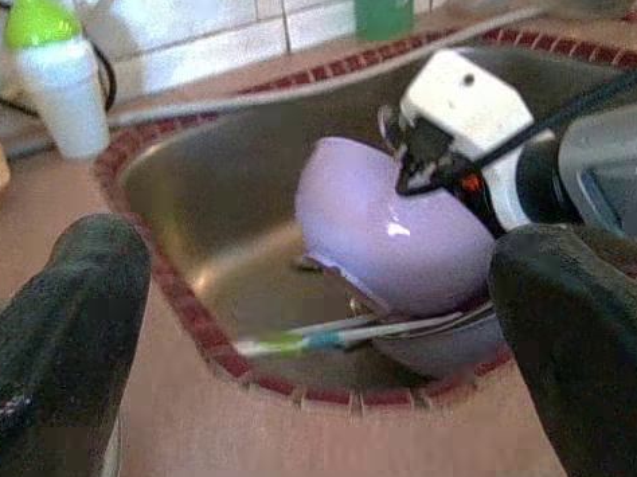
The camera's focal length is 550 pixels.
Q1. What's the camera depth reading for the lilac plastic bowl at (389, 226)?
A1. By my estimate, the lilac plastic bowl at (389, 226) is 11.2 inches from the camera.

Q2. Estimate the camera's range to the point at (108, 172).
A2. The range from the camera to the point at (108, 172) is 14.2 inches.

Q3. Depth of the point at (191, 384) from the viewer?
A3. The z-distance from the camera to the point at (191, 384) is 7.9 inches.

Q4. distance between the lilac plastic bowl at (389, 226) and the point at (108, 172)?
A4. The Euclidean distance from the lilac plastic bowl at (389, 226) to the point at (108, 172) measures 7.9 inches.

Q5. In the actual world, the point at (46, 204) is how far from the point at (331, 196)?
A5. The distance of the point at (46, 204) from the point at (331, 196) is about 7.0 inches.

Q6. Does the point at (523, 453) lie beyond 3 inches of the camera?
A6. Yep.

Q7. does the point at (46, 204) exceed 5.7 inches in distance from the camera
A7. Yep.

